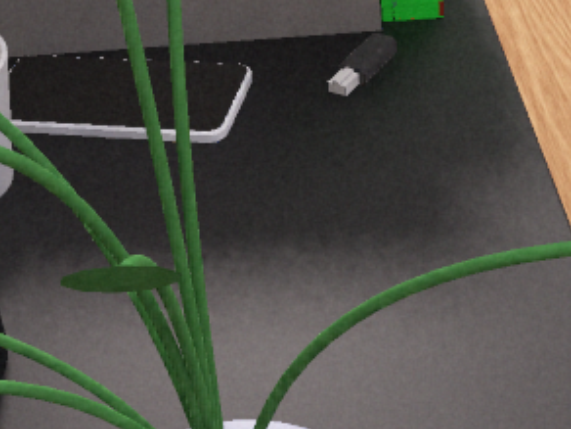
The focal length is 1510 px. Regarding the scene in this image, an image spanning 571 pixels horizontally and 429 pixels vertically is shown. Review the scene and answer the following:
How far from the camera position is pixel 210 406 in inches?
18.07

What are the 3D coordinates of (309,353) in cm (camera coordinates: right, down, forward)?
(0.7, 4.0, 43.7)

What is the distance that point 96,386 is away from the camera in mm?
480

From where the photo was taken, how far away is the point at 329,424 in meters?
0.666

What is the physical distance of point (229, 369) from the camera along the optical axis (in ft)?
2.294

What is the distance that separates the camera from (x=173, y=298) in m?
0.418

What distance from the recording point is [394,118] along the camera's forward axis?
0.845m

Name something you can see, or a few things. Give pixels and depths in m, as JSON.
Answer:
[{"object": "plug", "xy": [362, 63], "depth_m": 0.870}, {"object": "phone", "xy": [112, 98], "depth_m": 0.876}]

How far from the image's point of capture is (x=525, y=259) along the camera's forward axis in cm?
39.3

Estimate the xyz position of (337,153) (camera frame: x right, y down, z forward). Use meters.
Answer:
(0.028, -0.033, 0.824)

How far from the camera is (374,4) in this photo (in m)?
0.910
